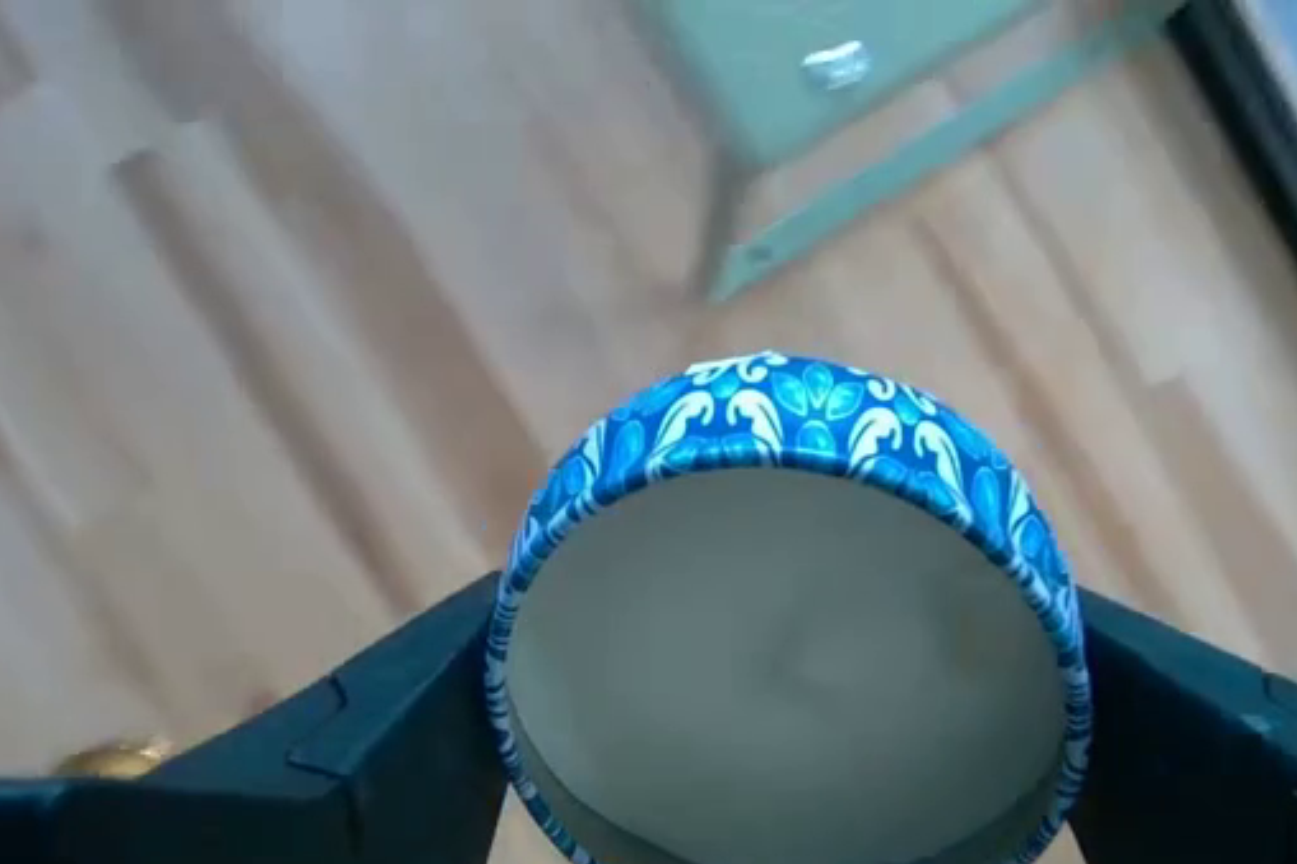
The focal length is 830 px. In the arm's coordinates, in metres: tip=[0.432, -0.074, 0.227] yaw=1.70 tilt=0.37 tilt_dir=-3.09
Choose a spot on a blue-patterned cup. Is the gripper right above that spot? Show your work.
Blue-patterned cup: pixel (788, 699)
Where the gripper would land: (786, 601)
Error right in the picture ≈ -0.001 m
Error up in the picture ≈ -0.009 m
Picture right, in the arm's axes = (cos(yaw), sin(yaw)) = (cos(1.70), sin(1.70)) = (-0.129, 0.992)
Picture up, in the arm's axes = (-sin(yaw), cos(yaw)) = (-0.992, -0.129)
Move = error right × picture right + error up × picture up = -0.001 × (-0.129, 0.992) + (-0.009) × (-0.992, -0.129) = (0.009, 0.000) m
New position = tip + move = (0.432, -0.074) + (0.009, 0.000) = (0.441, -0.074) m
Length of the move = √(0.009² + 0.000²) = 0.009 m
Lined up (within 0.02 m)? 0.009 < 0.02, so yes
